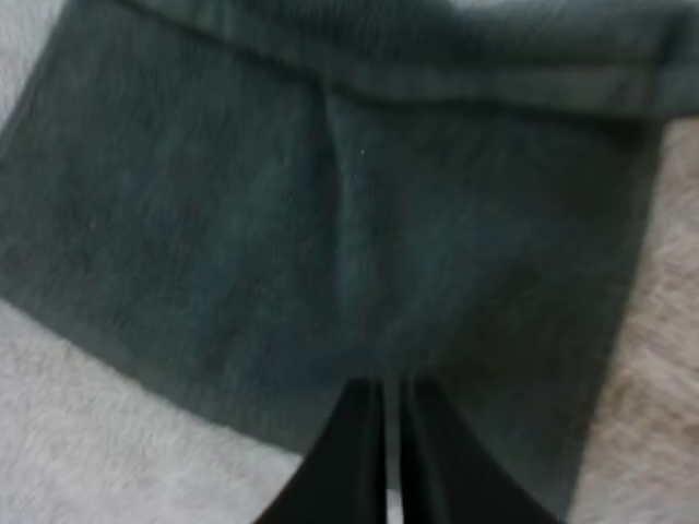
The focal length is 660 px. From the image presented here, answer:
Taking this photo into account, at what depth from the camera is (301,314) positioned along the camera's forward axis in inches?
11.18

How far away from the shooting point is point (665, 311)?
264mm

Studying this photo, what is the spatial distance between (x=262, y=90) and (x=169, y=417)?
151 millimetres

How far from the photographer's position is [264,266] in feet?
0.94

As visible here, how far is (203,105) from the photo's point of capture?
29.7 cm

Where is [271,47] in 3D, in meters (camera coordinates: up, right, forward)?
(0.097, -0.037, 0.290)

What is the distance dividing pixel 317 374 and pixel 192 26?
6.39 inches

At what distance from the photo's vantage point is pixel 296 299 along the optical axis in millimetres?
285

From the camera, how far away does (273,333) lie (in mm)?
286

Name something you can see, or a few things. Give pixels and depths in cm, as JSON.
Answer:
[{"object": "towel", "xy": [328, 217], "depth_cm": 28.4}]

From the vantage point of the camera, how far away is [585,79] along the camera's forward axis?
0.27m

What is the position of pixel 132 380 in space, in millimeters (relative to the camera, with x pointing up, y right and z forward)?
(-48, -100, 299)

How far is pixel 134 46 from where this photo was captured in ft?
0.99

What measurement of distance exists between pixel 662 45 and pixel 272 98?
0.16 metres

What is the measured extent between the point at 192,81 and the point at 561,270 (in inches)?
7.06
